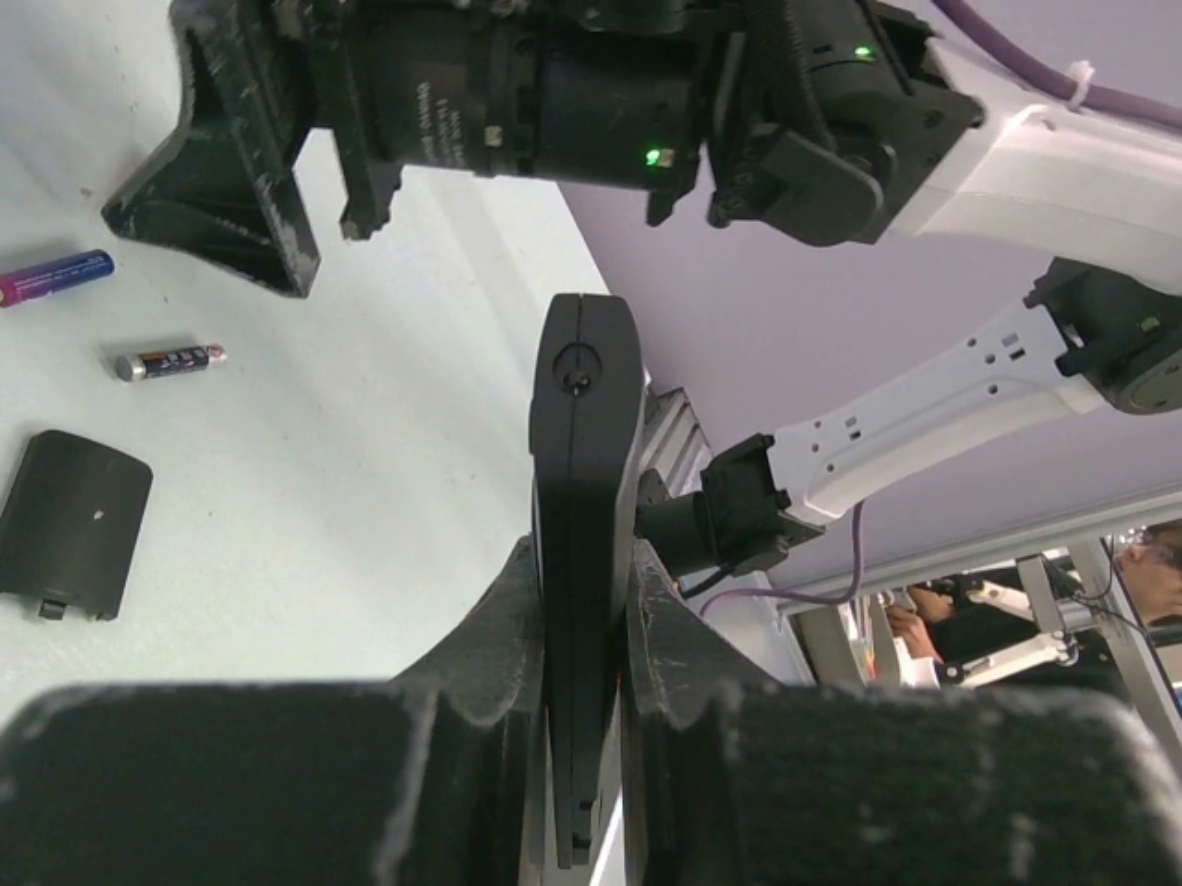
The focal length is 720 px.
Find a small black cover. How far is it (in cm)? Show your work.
Location: (76, 506)
Edge pixels: (46, 617), (90, 442)
Size in pixels = sqrt((90 - 46)**2 + (617 - 442)**2) = 180 px
Real size ~ 5.8 cm
Depth = focal length * real size / size in pixels = 720 * 5.8 / 180 = 23.2 cm
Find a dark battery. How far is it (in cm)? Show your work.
Location: (137, 368)
Edge pixels: (117, 371), (225, 354)
Size in pixels = sqrt((225 - 117)**2 + (371 - 354)**2) = 109 px
Real size ~ 4.2 cm
Depth = focal length * real size / size in pixels = 720 * 4.2 / 109 = 27.7 cm
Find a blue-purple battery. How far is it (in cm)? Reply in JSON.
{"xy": [26, 285], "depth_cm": 23.8}
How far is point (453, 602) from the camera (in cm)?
38.6
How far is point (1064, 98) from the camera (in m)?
0.27
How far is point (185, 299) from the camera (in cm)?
30.2
